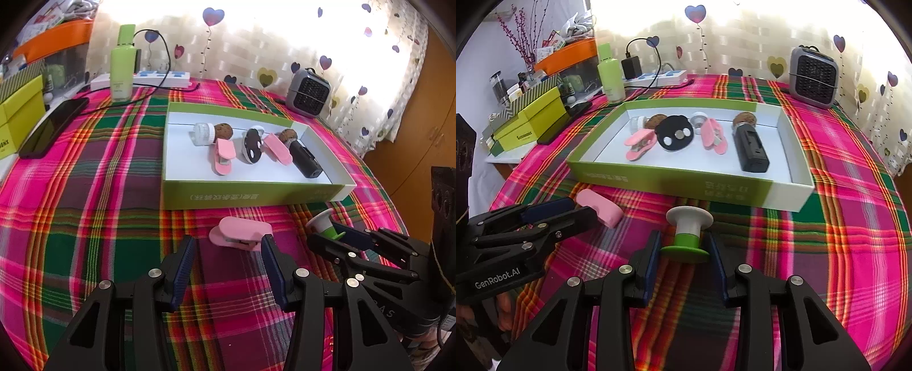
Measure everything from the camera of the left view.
Question: In this picture, how far from the camera is the surface at (95, 143) (centimetres)? Digits only.
Answer: 16.9

Question: Out of the surface at (122, 276) and the surface at (319, 205), which is closer in?
Answer: surface at (122, 276)

Question: Which sits further from the lens, the surface at (144, 150) or the surface at (119, 256)?
Answer: surface at (144, 150)

Question: How far away does the pink clip at pixel (242, 232) sit from the point where this was shot (centimetres)? Digits only.
Answer: 12.4

Question: What margin of depth does the surface at (319, 160) have over the surface at (292, 296) (centimetres)? Digits only.
Answer: 19.6

